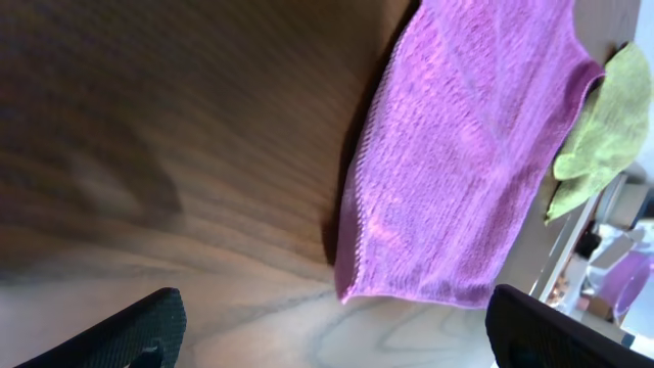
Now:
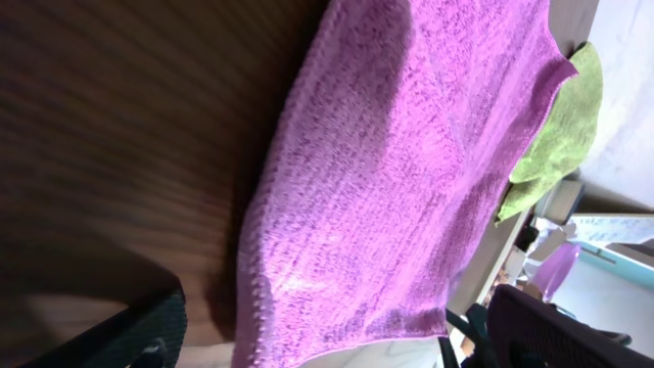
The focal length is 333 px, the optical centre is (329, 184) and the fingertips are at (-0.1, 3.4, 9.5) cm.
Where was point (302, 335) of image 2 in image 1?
[375, 271]
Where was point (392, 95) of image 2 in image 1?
[436, 97]
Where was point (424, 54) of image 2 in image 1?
[457, 67]
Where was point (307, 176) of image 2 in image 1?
[381, 150]
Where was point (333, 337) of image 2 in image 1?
[396, 285]
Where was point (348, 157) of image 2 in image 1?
[407, 140]
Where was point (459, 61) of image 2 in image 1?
[486, 70]
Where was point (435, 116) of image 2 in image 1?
[469, 111]
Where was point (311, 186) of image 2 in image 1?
[383, 157]
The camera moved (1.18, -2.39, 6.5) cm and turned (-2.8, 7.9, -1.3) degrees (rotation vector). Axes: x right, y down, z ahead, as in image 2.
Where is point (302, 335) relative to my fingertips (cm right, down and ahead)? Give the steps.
Same point in image 1: (375, 271)
Lens distortion: small
Corrected for the turn = (375, 271) rotated by (2.8, -7.9, 1.3) degrees = (327, 254)
Parallax in y = 254 − 335 = -81 px
Pixels from centre = 254 − 184 = 70 px
Depth = (focal length × move down − pixels from centre × move ahead) / parallax = (333 × (-2.39) − 70 × 6.5) / (-81) = (-795.87 − 455) / (-81) = -1250.87 / (-81) = 15.4 cm
Right of the camera = (x − centre x) × depth / focal length = (302 − 329) × 15.4 / 333 = -1.2 cm
Down from the camera = (y − centre y) × depth / focal length = (335 − 184) × 15.4 / 333 = 7.0 cm
Offset = (right, down, depth) − fingertips = (-1.2, 7.0, 15.4) − (-0.1, 3.4, 9.5) = (-1.1, 3.6, 5.9) cm
Between the fingers? no
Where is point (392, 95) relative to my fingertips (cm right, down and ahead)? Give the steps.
Same point in image 1: (436, 97)
Lens distortion: small, but there's too little parallax to triangulate reliably
Depth ≈ 13.4 cm
Right of the camera = (x − centre x) × depth / focal length = (392 − 329) × 13.4 / 333 = 2.5 cm
Down from the camera = (y − centre y) × depth / focal length = (95 − 184) × 13.4 / 333 = -3.6 cm
Offset = (right, down, depth) − fingertips = (2.5, -3.6, 13.4) − (-0.1, 3.4, 9.5) = (2.6, -7.0, 3.9) cm
Between the fingers? no
